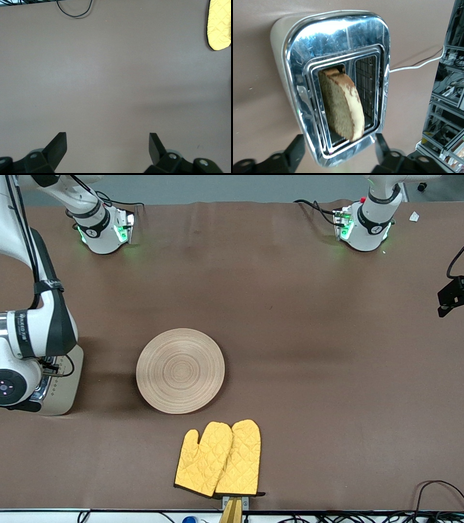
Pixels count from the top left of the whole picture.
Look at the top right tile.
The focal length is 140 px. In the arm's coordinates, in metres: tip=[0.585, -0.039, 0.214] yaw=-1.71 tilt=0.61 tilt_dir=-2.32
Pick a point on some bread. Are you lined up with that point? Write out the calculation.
Bread: pixel (341, 107)
Spot straight below the gripper: (327, 119)
Error right in the picture ≈ 0.014 m
Error up in the picture ≈ 0.027 m
Picture right, in the arm's axes = (cos(yaw), sin(yaw)) = (cos(-1.71), sin(-1.71)) = (-0.139, -0.990)
Picture up, in the arm's axes = (-sin(yaw), cos(yaw)) = (0.990, -0.139)
Move = error right × picture right + error up × picture up = 0.014 × (-0.139, -0.990) + 0.027 × (0.990, -0.139) = (0.025, -0.018) m
Goal = tip + move = (0.585, -0.039) + (0.025, -0.018) = (0.610, -0.057) m
Length of the move = √(0.025² + (-0.018)²) = 0.031 m
Lined up (within 0.02 m)? 0.031 ≥ 0.02, so no
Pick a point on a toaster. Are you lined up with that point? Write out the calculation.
Toaster: pixel (330, 40)
Spot straight below the gripper: (327, 119)
Error right in the picture ≈ 0.012 m
Error up in the picture ≈ 0.105 m
Picture right, in the arm's axes = (cos(yaw), sin(yaw)) = (cos(-1.71), sin(-1.71)) = (-0.139, -0.990)
Picture up, in the arm's axes = (-sin(yaw), cos(yaw)) = (0.990, -0.139)
Move = error right × picture right + error up × picture up = 0.012 × (-0.139, -0.990) + 0.105 × (0.990, -0.139) = (0.102, -0.026) m
Goal = tip + move = (0.585, -0.039) + (0.102, -0.026) = (0.687, -0.065) m
Length of the move = √(0.102² + (-0.026)²) = 0.105 m
Lined up (within 0.02 m)? 0.105 ≥ 0.02, so no
